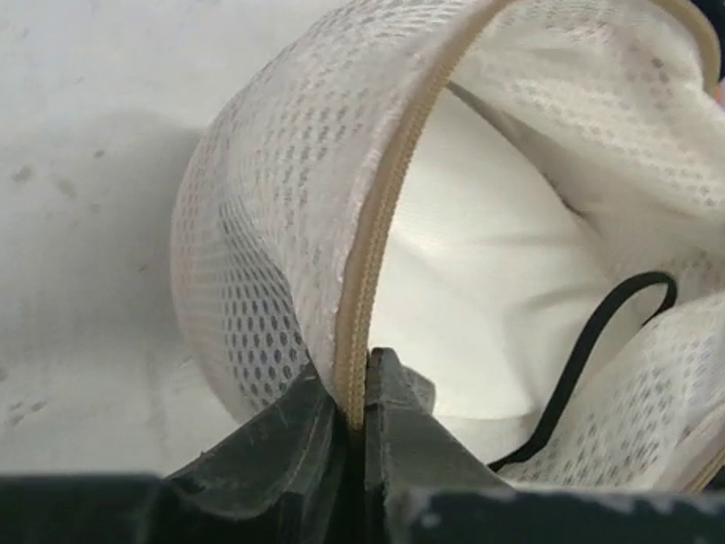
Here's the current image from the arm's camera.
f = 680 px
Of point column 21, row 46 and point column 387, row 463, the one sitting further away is point column 21, row 46.
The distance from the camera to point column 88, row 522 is 3.2 cm.
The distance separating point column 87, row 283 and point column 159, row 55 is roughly 10.7 cm.
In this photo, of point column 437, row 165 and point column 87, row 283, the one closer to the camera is point column 437, row 165.
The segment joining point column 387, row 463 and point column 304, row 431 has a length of 1.6 cm.
